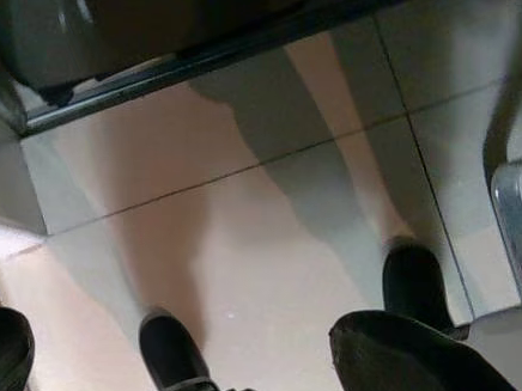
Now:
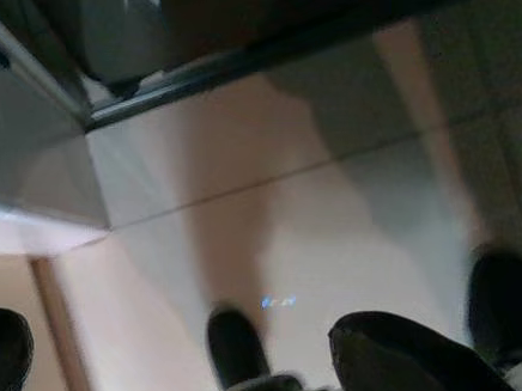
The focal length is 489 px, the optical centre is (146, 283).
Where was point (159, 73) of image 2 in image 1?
[92, 81]
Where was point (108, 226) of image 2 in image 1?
[45, 233]
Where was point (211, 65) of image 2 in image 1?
[140, 74]
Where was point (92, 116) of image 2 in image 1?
[27, 124]
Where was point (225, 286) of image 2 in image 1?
[158, 291]
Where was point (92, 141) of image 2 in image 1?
[27, 148]
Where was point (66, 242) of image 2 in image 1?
[2, 249]
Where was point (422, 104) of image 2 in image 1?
[337, 111]
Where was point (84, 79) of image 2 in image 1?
[17, 87]
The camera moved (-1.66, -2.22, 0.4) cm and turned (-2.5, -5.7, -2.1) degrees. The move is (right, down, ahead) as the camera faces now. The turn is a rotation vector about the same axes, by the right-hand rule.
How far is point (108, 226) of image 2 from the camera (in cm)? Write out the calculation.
In image 1: (45, 233)
Lens distortion: small
With the camera's turn undone = (45, 233) rotated by (2.5, 5.7, 2.1) degrees = (97, 209)
Parallax in y = 209 - 226 = -17 px
Pixels from centre = 209 - 283 = -74 px
Depth = (focal length * move down - pixels from centre * move ahead) / parallax = (489 * (-2.22) - (-74) * 0.4) / (-17) = (-1085.58 - (-29.6)) / (-17) = -1055.98 / (-17) = 62.1 cm
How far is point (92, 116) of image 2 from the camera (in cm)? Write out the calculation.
In image 1: (27, 124)
Lens distortion: small
With the camera's turn undone = (27, 124) rotated by (2.5, 5.7, 2.1) degrees = (82, 100)
Parallax in y = 100 - 116 = -16 px
Pixels from centre = 100 - 283 = -183 px
Depth = (focal length * move down - pixels from centre * move ahead) / parallax = (489 * (-2.22) - (-183) * 0.4) / (-16) = (-1085.58 - (-73.2)) / (-16) = -1012.38 / (-16) = 63.3 cm
